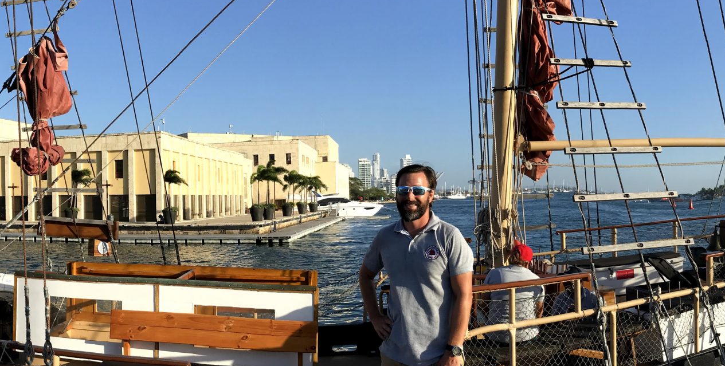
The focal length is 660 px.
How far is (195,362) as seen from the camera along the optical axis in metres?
6.64

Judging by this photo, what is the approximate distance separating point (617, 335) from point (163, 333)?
474 centimetres

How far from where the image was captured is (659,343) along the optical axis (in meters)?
7.91

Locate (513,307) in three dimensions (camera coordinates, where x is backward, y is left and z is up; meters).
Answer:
(-6.12, -1.33, -1.13)

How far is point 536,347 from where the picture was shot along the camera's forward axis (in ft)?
24.7

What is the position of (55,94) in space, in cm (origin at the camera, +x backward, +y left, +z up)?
(-934, 452, 130)

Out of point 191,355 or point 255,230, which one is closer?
point 191,355

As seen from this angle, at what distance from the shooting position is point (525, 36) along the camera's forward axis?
10.9m

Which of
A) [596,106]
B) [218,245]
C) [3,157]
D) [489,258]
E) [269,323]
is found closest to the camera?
[269,323]

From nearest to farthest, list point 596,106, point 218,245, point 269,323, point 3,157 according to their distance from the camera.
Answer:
point 269,323
point 596,106
point 218,245
point 3,157

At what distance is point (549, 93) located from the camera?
11.5m

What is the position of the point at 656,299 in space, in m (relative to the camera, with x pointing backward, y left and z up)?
(-6.71, -2.77, -1.13)

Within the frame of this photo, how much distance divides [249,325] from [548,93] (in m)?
7.08

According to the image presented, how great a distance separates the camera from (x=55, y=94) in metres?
9.35

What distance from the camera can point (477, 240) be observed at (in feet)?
38.1

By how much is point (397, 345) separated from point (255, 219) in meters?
60.7

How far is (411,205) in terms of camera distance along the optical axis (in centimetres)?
343

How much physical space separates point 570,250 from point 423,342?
527 centimetres

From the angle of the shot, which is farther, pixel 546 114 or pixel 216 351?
pixel 546 114

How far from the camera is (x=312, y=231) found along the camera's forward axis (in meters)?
58.9

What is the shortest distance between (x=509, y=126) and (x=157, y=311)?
20.6 ft

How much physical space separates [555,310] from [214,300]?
410 centimetres

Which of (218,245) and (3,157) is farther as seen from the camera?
(3,157)
